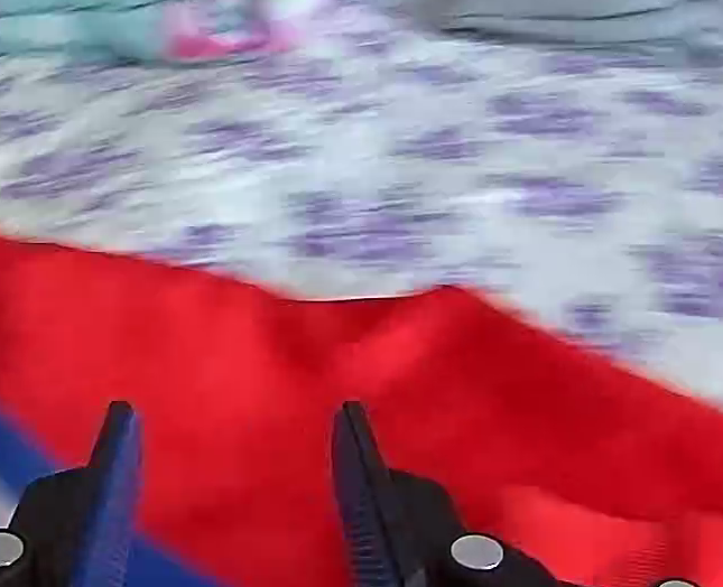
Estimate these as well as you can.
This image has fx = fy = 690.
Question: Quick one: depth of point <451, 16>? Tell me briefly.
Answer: Point <451, 16> appears at a camera distance of 50.1 cm.

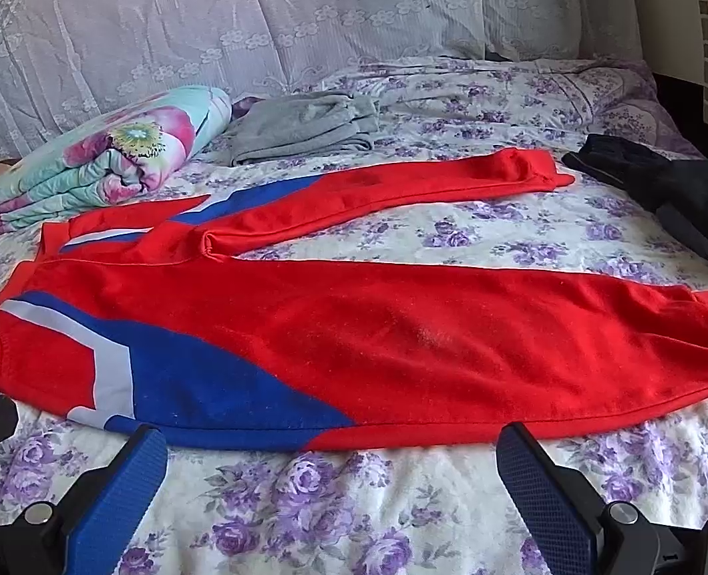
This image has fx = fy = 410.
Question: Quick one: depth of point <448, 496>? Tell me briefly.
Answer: Point <448, 496> appears at a camera distance of 14.6 cm.

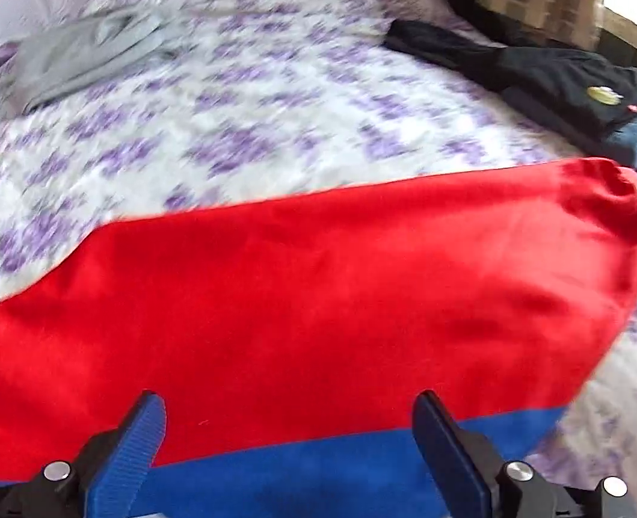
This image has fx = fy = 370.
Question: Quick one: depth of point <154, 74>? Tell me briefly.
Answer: Point <154, 74> appears at a camera distance of 38.9 cm.

